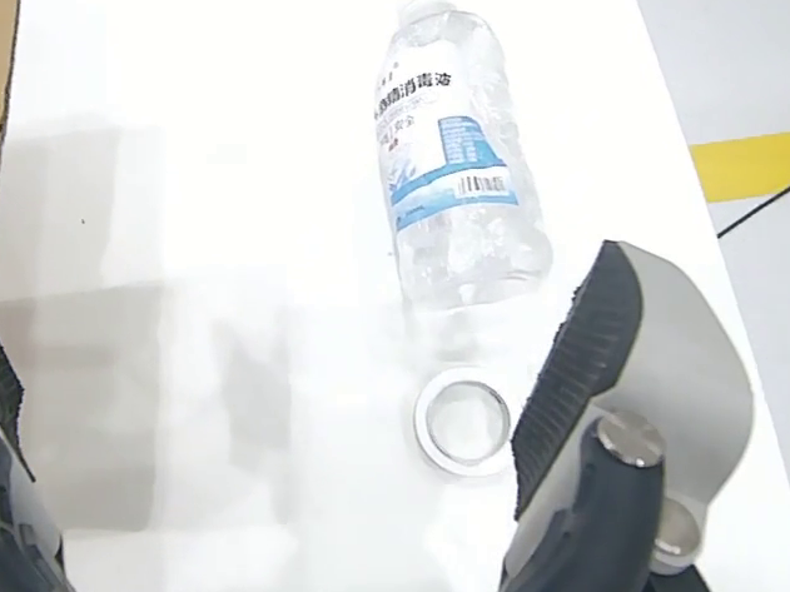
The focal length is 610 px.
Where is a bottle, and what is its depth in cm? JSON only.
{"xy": [457, 184], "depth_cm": 26.2}
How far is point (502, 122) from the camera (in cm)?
28.8
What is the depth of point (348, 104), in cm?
35.2
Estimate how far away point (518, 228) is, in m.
0.262
